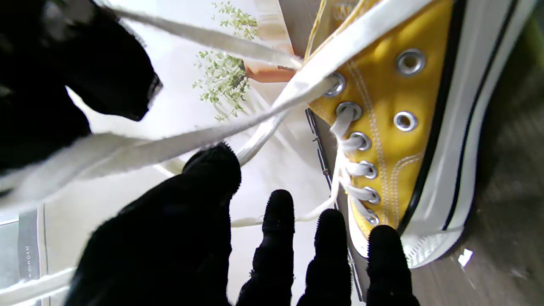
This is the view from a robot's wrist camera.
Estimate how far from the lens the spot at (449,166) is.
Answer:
9 cm.
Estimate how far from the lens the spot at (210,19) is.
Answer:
50 cm.
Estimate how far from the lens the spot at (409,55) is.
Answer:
7 cm.
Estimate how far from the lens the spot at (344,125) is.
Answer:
10 cm.
